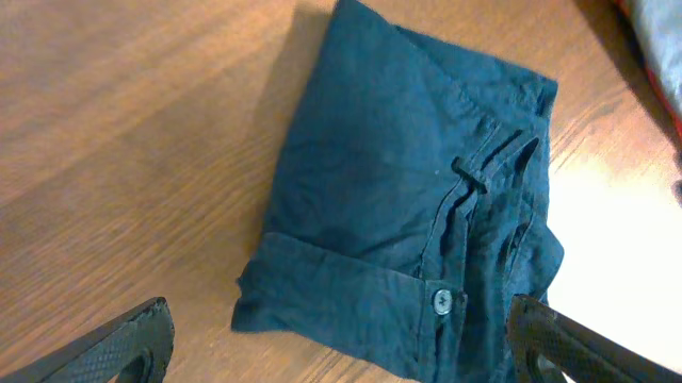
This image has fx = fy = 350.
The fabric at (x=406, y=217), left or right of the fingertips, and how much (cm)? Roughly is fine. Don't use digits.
right: five centimetres
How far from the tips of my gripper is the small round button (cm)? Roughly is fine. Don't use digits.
seventeen centimetres
